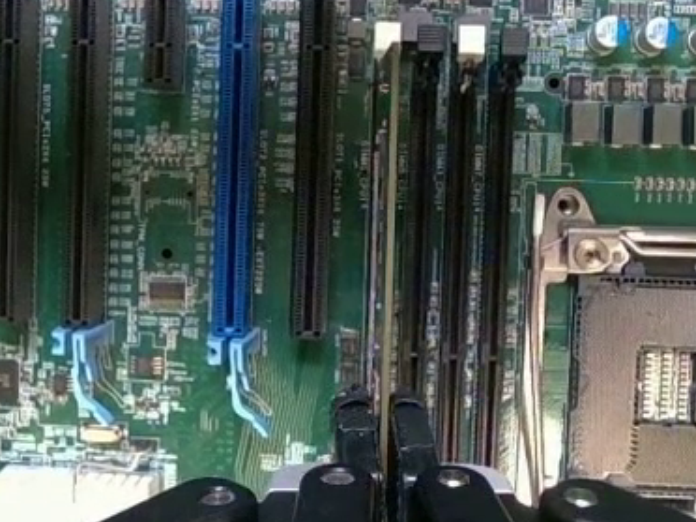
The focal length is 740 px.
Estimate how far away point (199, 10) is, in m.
0.200
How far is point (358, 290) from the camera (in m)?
0.199
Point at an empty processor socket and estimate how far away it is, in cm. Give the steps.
Pixel: (678, 375)
Endpoints: (663, 491), (673, 282)
Size in the image = √((673 − 663)² + (491 − 282)²) = 209 px
Physical size ≈ 5.6 cm
Distance from the camera = focal length × physical size / size in the image = 740 × 5.6 / 209 = 19.8 cm
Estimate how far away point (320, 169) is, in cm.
19.3
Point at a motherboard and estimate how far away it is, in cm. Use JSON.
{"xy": [171, 223], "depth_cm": 20.2}
